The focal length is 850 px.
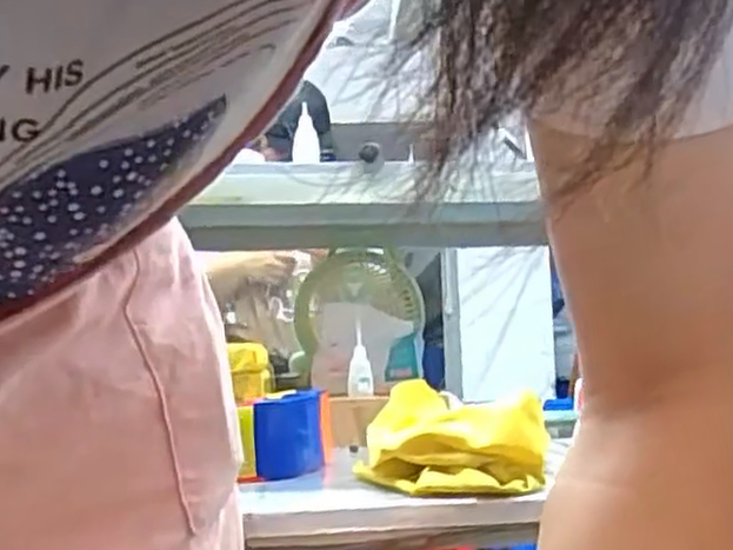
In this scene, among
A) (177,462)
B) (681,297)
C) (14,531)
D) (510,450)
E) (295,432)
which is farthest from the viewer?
(295,432)

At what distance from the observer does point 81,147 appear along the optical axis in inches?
7.73

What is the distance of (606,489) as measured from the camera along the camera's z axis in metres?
0.254

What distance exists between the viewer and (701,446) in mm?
255

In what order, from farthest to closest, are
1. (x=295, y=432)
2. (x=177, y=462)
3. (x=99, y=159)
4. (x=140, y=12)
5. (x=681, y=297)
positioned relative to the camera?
(x=295, y=432)
(x=177, y=462)
(x=681, y=297)
(x=99, y=159)
(x=140, y=12)

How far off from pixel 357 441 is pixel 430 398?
0.264 metres

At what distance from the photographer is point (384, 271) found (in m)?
1.199

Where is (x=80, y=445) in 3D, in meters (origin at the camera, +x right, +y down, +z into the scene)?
(-0.123, 0.073, 0.369)

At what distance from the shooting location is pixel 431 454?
618mm

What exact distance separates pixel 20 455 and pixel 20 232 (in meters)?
0.174

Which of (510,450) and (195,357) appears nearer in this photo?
(195,357)

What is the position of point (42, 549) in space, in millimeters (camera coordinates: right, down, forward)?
(-133, 113, 354)

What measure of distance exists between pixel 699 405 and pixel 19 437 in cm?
26.5

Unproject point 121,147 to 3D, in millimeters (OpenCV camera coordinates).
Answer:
(-58, -30, 203)

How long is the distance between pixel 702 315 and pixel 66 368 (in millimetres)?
263

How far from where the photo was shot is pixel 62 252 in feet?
0.748

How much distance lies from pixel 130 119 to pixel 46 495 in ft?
0.717

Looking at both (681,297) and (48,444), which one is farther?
(48,444)

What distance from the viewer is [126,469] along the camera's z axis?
0.379 m

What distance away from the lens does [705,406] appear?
10.14 inches

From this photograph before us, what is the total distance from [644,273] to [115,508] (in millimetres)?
248

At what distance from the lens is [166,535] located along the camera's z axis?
393 mm

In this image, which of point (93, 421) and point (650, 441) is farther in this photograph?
point (93, 421)
